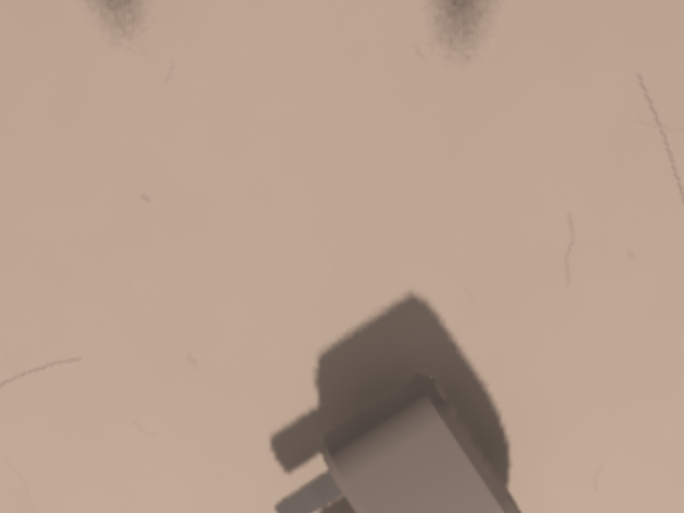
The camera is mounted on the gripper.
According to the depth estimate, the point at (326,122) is 9.0 inches from the camera.
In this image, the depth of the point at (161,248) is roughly 9.2 inches.
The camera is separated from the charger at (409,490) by 8.2 inches.
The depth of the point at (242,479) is 9.1 inches.
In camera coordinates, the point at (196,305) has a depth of 9.2 inches.
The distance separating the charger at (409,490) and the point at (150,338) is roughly 3.0 inches.
